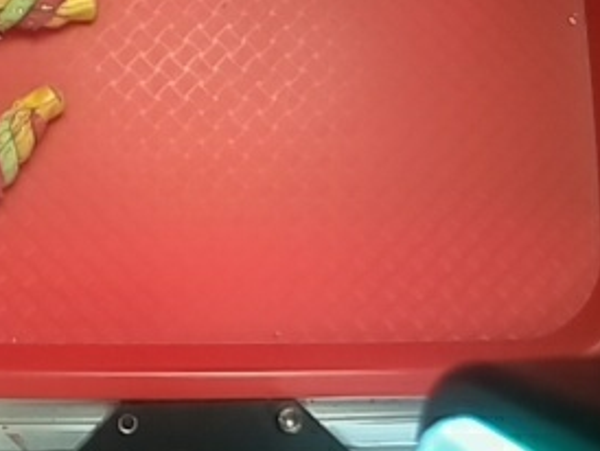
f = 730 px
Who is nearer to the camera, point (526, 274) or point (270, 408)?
That would be point (270, 408).
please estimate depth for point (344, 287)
It's 30.9 cm away.
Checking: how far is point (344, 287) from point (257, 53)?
roughly 10.4 cm
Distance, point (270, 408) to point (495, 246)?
11.9 cm
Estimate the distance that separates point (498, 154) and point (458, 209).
They're about 3.0 cm apart.
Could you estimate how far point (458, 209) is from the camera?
About 32.0 cm from the camera.
